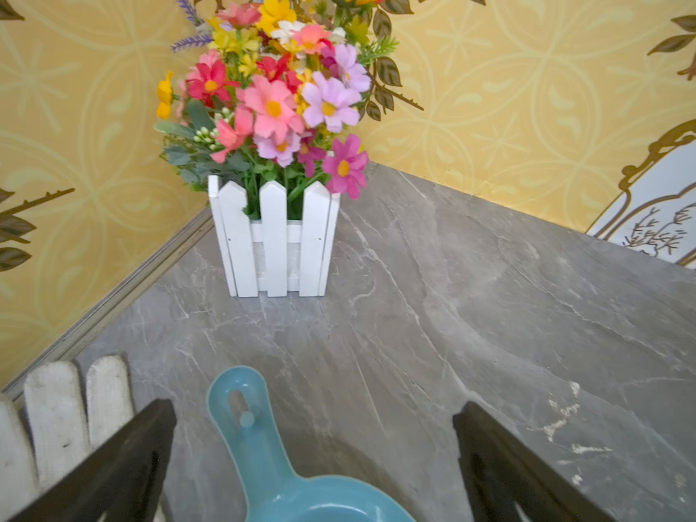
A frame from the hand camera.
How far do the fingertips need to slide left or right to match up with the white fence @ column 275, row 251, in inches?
Left: 1.0 inches.
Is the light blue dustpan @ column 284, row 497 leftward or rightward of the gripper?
Left.
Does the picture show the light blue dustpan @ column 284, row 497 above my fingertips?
No.
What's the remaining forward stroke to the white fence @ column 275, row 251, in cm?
14.8 centimetres.
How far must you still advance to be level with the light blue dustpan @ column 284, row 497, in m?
0.029 metres.
